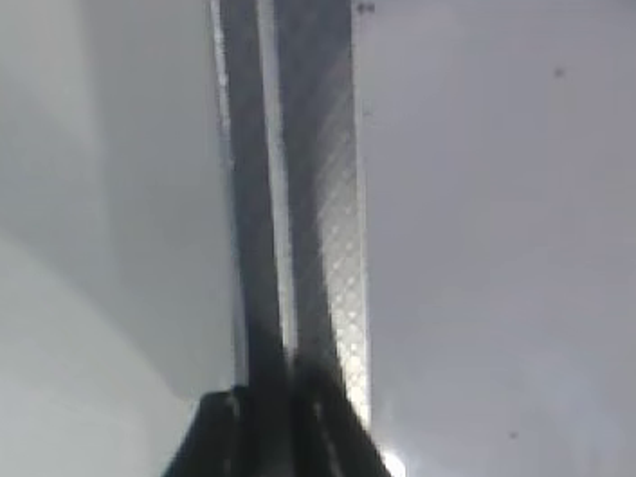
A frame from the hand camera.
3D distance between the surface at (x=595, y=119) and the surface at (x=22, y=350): 79 mm
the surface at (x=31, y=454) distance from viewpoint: 123 mm
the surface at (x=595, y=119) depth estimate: 110 mm
